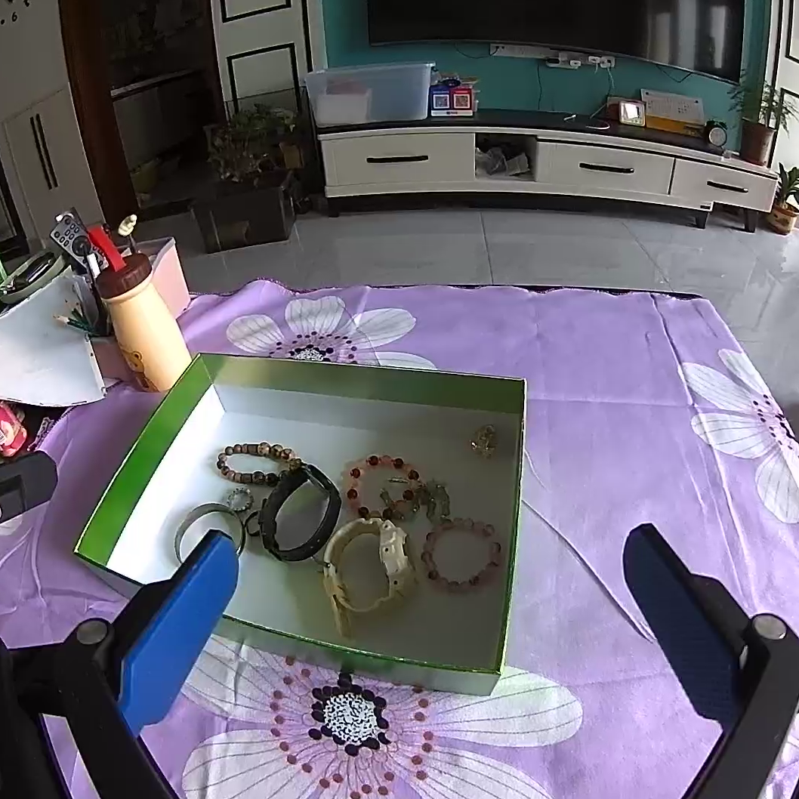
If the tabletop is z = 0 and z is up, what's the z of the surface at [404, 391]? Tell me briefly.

The surface at [404, 391] is 5.1 centimeters above the tabletop.

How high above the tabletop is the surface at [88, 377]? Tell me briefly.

The surface at [88, 377] is 4.2 centimeters above the tabletop.

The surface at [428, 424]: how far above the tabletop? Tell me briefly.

Measured up from the tabletop, the surface at [428, 424] is at 1.7 centimeters.

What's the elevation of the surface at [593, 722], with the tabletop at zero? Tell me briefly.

The surface at [593, 722] is 0.0 centimeters above the tabletop.

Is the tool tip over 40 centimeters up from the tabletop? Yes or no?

no

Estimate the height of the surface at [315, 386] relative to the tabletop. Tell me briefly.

The surface at [315, 386] is 4.7 centimeters above the tabletop.

